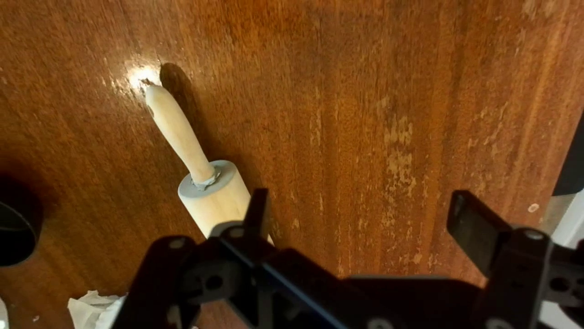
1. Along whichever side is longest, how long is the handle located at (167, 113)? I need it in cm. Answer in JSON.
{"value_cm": 9.1}
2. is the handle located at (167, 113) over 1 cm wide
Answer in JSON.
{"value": true}
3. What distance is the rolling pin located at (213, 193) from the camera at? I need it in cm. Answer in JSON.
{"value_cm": 29.8}
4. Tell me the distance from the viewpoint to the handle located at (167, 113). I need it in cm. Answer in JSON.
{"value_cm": 27.0}
